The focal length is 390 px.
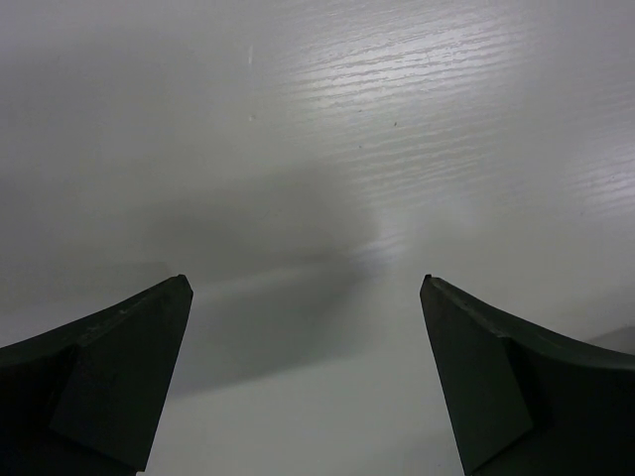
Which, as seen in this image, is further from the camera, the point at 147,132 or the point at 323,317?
the point at 323,317

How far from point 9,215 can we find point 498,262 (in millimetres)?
209

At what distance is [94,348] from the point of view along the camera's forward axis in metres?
0.089

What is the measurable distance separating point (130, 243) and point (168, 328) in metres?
0.044

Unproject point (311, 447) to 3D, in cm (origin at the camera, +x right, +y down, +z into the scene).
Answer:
(-0.6, 11.3, 20.9)

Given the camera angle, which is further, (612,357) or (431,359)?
(431,359)

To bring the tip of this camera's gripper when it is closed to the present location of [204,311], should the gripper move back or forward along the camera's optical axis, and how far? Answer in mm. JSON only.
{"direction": "forward", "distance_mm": 21}

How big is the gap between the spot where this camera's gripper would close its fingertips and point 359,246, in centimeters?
3.7

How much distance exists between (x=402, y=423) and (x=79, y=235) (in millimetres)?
186

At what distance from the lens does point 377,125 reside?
15.7cm

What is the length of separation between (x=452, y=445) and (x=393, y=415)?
0.164 feet

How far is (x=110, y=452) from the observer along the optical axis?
9.6 centimetres

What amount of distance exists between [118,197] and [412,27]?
0.130 m

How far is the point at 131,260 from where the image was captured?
0.157 metres

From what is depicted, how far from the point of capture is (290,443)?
205 mm

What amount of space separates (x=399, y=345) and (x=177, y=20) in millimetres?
169

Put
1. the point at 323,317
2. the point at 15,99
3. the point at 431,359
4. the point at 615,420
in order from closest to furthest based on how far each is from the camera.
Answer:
the point at 615,420
the point at 15,99
the point at 323,317
the point at 431,359

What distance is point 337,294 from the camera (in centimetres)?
18.0

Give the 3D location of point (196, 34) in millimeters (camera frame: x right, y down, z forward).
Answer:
(-43, -71, 135)

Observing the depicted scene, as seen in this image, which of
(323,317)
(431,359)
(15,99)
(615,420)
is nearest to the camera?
(615,420)

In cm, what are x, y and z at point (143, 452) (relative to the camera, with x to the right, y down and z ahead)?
(-5.2, 6.3, 11.3)

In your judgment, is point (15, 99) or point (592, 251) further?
point (592, 251)

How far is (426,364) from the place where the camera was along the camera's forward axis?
0.204m

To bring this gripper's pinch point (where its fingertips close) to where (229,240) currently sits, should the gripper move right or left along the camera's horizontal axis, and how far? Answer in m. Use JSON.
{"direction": "left", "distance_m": 0.031}

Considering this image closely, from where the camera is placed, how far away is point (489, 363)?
0.091 m

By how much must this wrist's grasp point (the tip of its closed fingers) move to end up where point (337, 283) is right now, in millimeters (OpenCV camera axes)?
(14, 2, 29)

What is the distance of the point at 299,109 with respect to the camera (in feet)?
0.490
